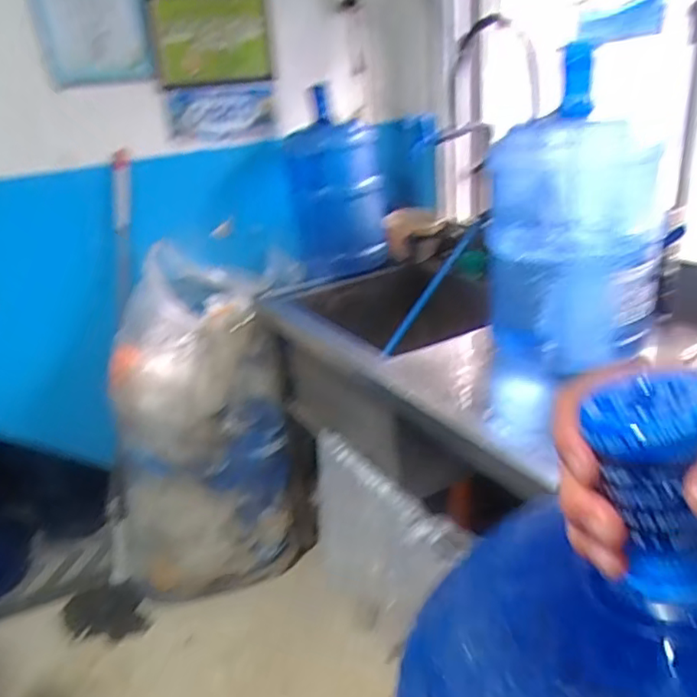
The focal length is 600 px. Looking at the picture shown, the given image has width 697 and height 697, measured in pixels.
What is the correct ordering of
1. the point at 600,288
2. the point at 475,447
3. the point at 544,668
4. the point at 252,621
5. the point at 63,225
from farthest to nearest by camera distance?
the point at 252,621, the point at 63,225, the point at 600,288, the point at 475,447, the point at 544,668

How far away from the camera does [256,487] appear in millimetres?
1660

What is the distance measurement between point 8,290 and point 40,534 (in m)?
0.905

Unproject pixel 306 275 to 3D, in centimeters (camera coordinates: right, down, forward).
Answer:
(-12.4, -21.1, 175.1)

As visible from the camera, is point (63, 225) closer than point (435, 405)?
No

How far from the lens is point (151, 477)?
1606 mm

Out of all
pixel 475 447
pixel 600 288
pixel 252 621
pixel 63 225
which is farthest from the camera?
pixel 252 621

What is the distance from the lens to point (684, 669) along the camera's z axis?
0.206 metres

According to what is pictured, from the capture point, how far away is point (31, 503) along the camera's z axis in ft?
6.317

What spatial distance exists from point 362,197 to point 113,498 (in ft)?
3.610

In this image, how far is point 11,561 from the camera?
6.145 feet

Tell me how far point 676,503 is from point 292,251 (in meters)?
1.526

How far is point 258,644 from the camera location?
1527mm

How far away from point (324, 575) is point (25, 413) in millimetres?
958

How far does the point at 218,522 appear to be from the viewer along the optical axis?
164.1 centimetres

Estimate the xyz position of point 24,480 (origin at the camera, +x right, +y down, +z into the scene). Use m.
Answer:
(-1.060, 0.431, 1.896)

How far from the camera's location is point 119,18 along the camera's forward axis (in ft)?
4.367

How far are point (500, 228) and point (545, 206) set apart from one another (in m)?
0.115

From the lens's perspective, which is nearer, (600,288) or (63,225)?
(600,288)

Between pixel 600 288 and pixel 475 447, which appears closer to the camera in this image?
pixel 475 447

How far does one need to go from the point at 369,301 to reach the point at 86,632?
1.223 m

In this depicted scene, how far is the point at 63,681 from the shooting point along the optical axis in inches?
60.88

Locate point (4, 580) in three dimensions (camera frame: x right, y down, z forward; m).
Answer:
(-1.099, 0.740, 1.837)
